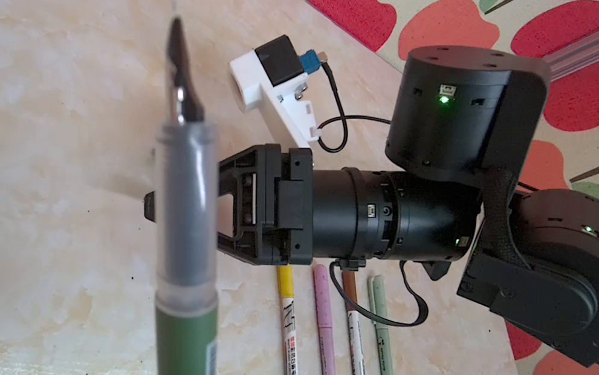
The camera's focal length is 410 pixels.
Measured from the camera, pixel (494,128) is 254 mm away.
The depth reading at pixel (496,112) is 252 mm.
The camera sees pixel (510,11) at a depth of 797 mm.
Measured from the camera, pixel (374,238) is 276 mm away.
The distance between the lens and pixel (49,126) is 257 mm.
